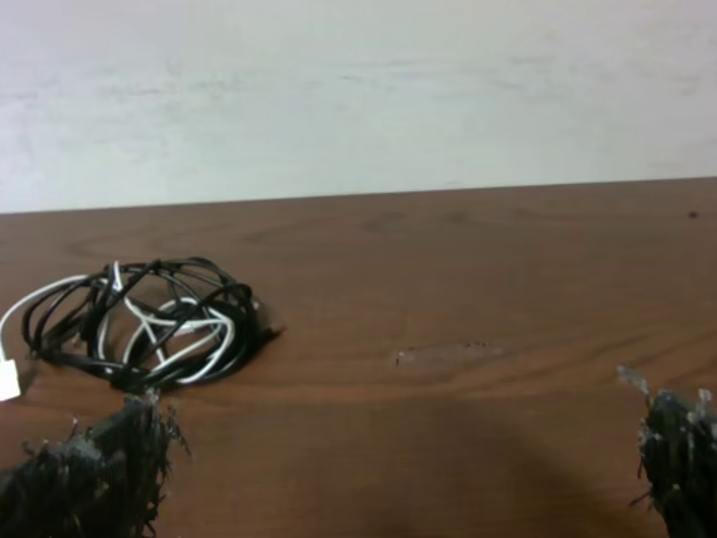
closest to lens, the spot at (51, 126) or the spot at (194, 487): spot at (194, 487)
closest to lens, the spot at (695, 286) or the spot at (435, 244): spot at (695, 286)
est. distance the spot at (435, 244) to the spot at (320, 42) (centimeters): 26
